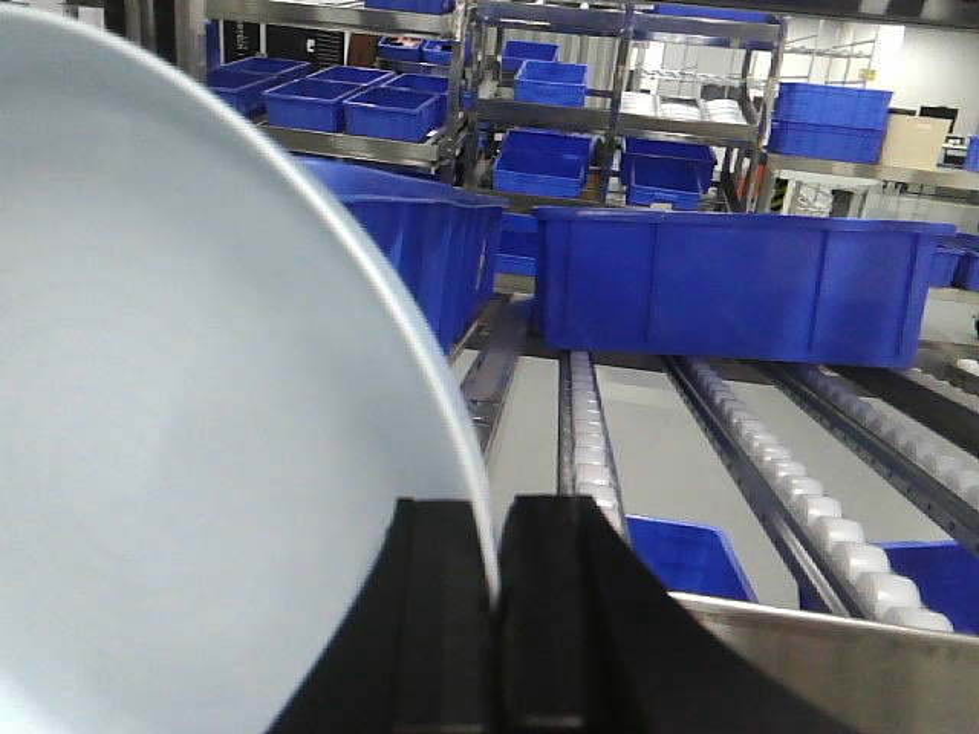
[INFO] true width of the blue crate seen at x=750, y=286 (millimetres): 164
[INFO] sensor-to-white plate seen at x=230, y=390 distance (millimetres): 149
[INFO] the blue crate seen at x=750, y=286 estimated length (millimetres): 431
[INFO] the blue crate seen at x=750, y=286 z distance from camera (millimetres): 862
